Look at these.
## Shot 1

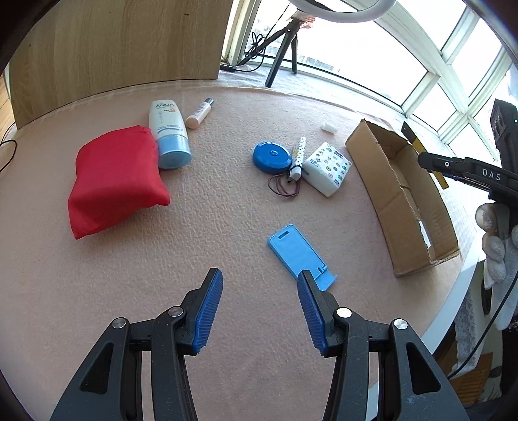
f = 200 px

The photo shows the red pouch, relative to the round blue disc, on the left.
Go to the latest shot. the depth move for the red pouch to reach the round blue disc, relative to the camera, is farther
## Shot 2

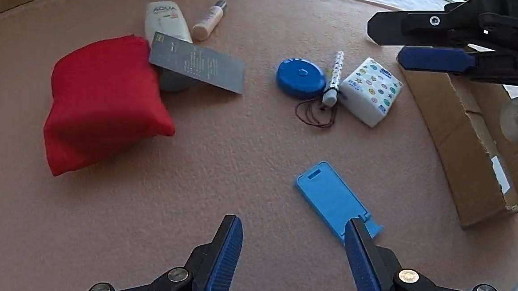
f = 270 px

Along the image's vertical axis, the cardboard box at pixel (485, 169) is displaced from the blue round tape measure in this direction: down.
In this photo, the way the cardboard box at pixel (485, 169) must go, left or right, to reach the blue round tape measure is left.
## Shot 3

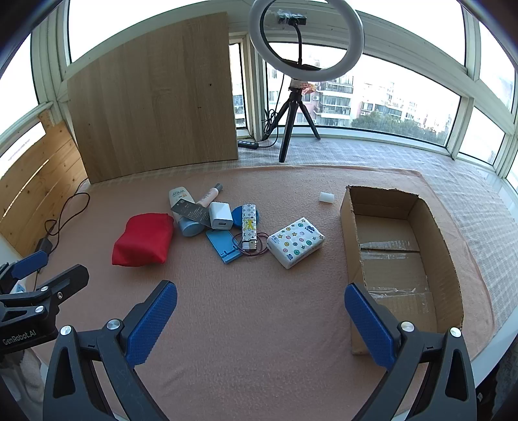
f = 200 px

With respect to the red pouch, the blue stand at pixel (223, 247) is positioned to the right in the frame.
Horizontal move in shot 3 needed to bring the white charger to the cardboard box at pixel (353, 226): right.
